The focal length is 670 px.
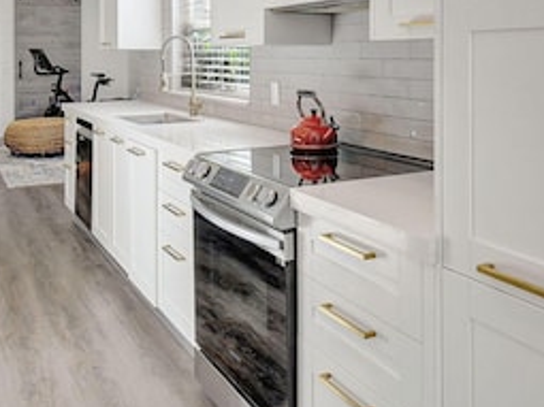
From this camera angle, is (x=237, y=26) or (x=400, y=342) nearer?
(x=400, y=342)

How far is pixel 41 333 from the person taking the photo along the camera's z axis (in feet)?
10.4

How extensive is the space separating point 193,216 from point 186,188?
191 millimetres

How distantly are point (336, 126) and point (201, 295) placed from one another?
2.65 feet

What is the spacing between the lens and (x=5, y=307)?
11.4 ft

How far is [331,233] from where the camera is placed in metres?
1.70

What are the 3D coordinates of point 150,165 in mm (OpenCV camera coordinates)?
(-566, -189, 3116)

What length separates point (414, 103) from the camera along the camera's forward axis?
2306 mm

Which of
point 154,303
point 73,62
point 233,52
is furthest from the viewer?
point 73,62

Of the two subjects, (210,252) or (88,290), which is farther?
(88,290)

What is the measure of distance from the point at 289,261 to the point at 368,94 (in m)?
0.95

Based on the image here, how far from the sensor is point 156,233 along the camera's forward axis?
3.12m

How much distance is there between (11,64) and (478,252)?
978 centimetres

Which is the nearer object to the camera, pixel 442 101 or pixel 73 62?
pixel 442 101

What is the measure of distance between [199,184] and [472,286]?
4.07ft

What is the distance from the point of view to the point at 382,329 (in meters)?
1.56

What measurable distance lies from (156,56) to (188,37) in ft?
3.36

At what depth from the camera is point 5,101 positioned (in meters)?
9.92

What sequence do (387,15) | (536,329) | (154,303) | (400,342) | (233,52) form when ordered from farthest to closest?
(233,52), (154,303), (387,15), (400,342), (536,329)

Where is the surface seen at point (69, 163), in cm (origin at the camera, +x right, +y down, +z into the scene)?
(-157, -33, 518)

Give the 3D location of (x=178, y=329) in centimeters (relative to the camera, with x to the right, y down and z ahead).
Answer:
(-40, 52, 297)

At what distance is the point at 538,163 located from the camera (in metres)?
1.12

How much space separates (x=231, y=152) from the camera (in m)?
2.52
